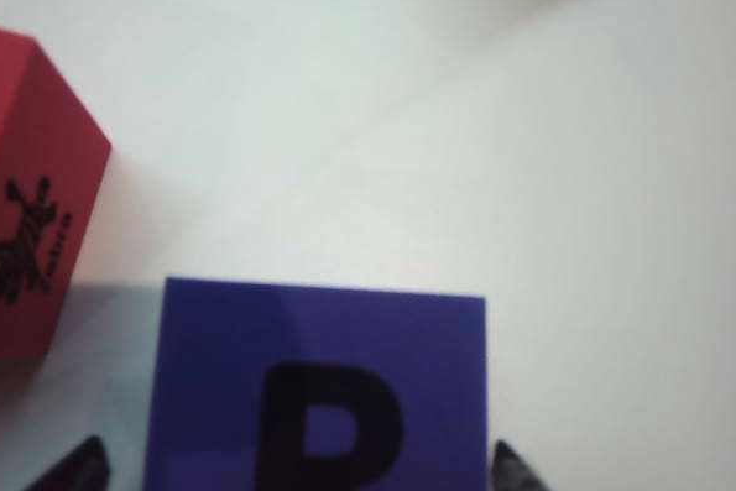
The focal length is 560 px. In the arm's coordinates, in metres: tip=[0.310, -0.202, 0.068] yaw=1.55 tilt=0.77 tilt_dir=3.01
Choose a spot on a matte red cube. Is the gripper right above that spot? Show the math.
Matte red cube: pixel (12, 197)
Spot straight below the gripper: (295, 460)
Gap right in the picture ~ -0.048 m
Gap up in the picture ~ 0.041 m
Picture right, in the arm's axes = (cos(yaw), sin(yaw)) = (cos(1.55), sin(1.55)) = (0.021, 1.000)
Picture up, in the arm's axes = (-sin(yaw), cos(yaw)) = (-1.000, 0.021)
Move = gap right * picture right + gap up * picture up = -0.048 * (0.021, 1.000) + 0.041 * (-1.000, 0.021) = (-0.042, -0.047) m
Goal = tip + move = (0.310, -0.202) + (-0.042, -0.047) = (0.268, -0.249) m
Distance to move = sqrt((-0.042)**2 + (-0.047)**2) = 0.063 m
Lined up (within 0.02 m)? 0.063 >= 0.02, so no
